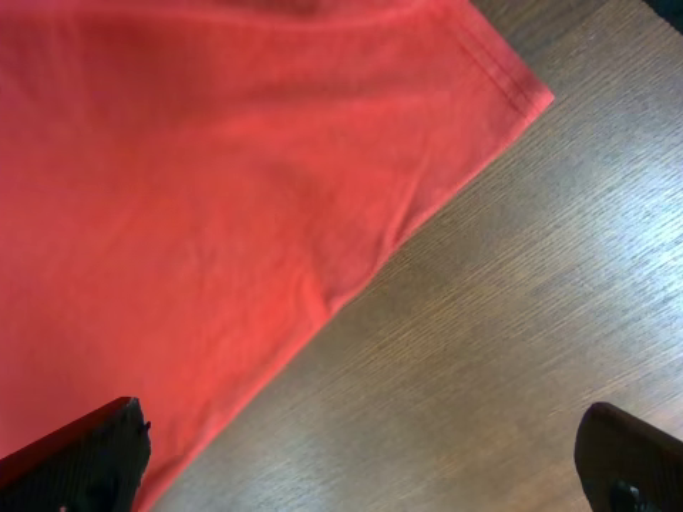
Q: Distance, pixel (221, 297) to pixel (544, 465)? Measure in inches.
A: About 9.4 in, straight-line.
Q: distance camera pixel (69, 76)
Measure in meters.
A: Depth: 0.237 m.
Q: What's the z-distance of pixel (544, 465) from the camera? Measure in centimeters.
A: I'd estimate 30.4 cm.
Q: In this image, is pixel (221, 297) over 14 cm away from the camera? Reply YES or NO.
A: YES
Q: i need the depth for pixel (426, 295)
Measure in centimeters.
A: I'd estimate 26.5 cm.
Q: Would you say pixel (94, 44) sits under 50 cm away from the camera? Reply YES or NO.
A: YES
